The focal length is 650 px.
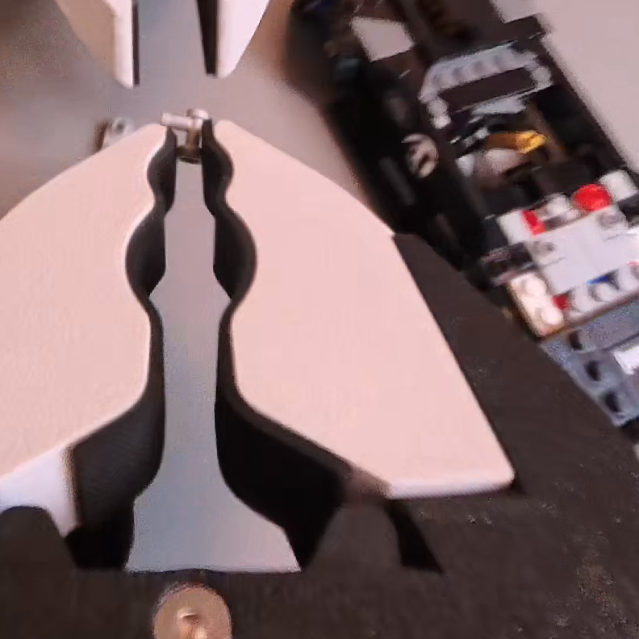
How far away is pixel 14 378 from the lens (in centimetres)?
7.2

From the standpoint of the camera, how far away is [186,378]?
17.8 centimetres

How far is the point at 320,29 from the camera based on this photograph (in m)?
0.20

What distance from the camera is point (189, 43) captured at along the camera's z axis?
0.20 m
